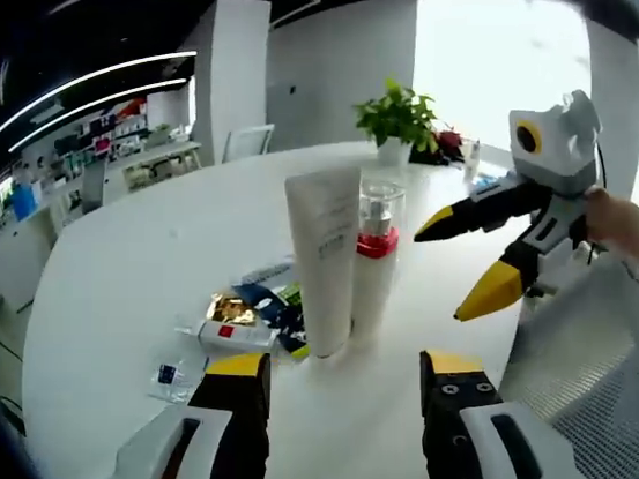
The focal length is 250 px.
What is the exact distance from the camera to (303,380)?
207 mm

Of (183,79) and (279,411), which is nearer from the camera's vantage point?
(279,411)

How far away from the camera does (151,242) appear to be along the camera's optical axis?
42.8 cm

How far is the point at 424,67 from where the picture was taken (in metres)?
1.774

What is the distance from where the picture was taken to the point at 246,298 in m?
0.302

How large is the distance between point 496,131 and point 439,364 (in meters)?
2.357

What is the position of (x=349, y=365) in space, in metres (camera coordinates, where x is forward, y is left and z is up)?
(0.221, -0.029, -0.126)

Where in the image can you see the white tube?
(324, 260)

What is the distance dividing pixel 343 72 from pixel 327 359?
2.841m

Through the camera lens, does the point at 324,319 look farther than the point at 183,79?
No

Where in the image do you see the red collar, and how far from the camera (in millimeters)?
(376,254), 178 millimeters

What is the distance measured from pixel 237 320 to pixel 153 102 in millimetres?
5636

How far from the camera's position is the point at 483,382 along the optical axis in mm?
67

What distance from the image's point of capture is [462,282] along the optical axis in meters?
0.324

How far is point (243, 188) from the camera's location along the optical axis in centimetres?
68.9

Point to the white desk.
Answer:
[128,300]

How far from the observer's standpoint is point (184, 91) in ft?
13.130

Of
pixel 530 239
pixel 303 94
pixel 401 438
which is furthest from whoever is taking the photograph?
pixel 303 94

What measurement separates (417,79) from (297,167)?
1929 millimetres

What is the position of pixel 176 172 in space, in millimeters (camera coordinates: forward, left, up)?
(3254, 2250, 1056)
